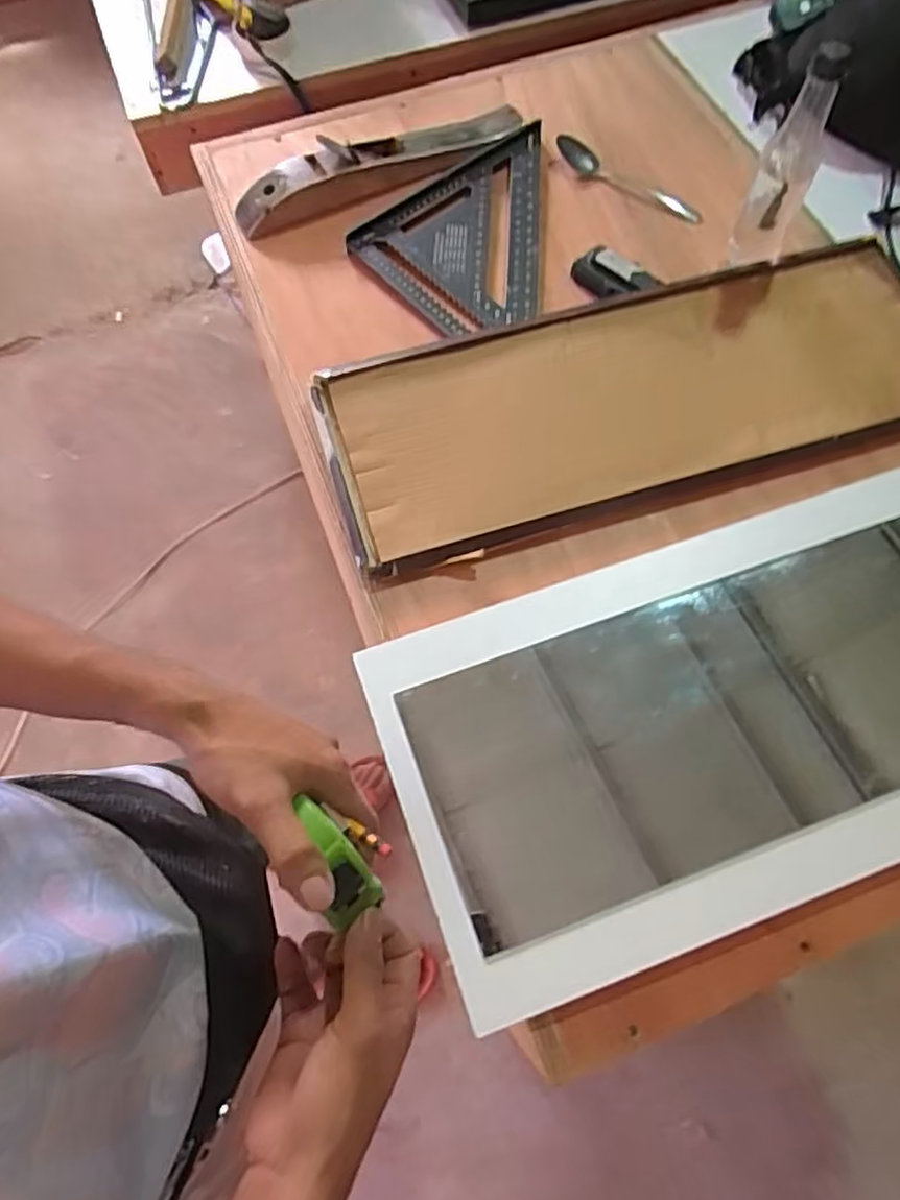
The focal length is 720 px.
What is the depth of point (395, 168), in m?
0.829
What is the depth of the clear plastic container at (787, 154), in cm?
69.0
